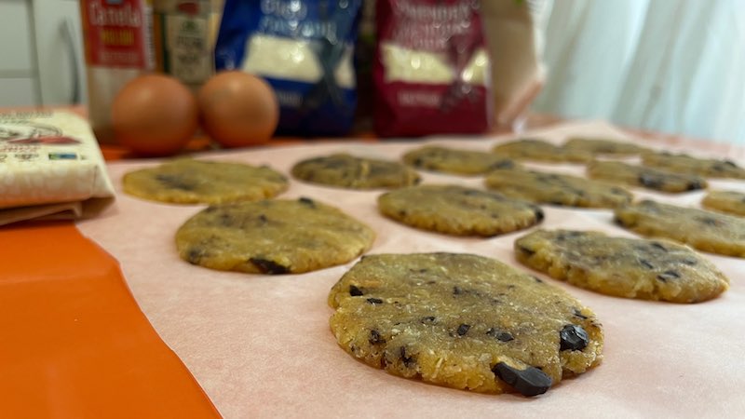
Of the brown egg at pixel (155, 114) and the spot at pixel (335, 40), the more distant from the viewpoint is the spot at pixel (335, 40).
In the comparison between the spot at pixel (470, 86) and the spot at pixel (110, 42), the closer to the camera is the spot at pixel (110, 42).
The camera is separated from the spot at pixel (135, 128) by 46 cm.
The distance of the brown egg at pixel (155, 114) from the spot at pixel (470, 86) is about 24 cm.
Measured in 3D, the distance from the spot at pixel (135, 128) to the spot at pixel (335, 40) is 17 cm.
